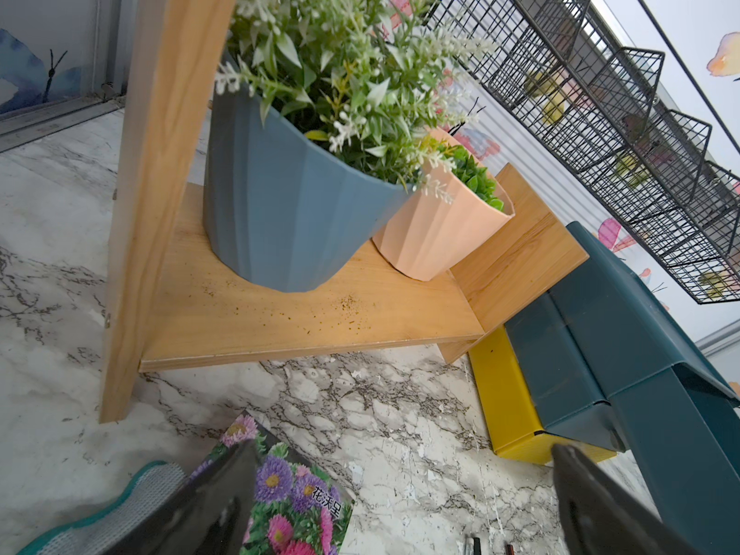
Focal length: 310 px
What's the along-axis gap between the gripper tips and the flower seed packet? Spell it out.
Six centimetres
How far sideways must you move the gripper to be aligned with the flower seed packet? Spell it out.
Left by seven centimetres
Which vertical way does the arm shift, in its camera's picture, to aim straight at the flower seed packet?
Down
